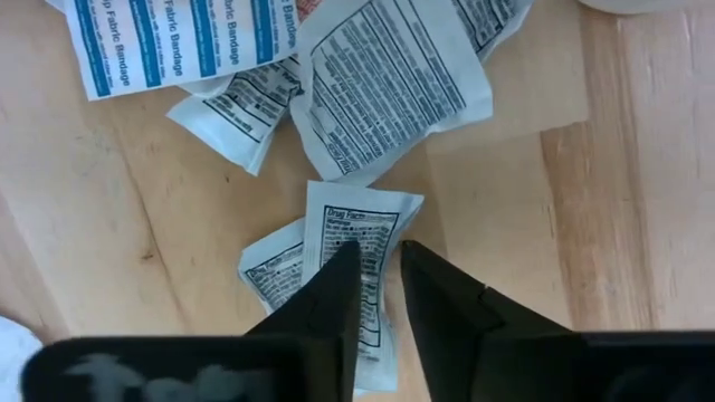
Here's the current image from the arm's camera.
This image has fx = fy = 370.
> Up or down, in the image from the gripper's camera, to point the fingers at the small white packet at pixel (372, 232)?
Up.
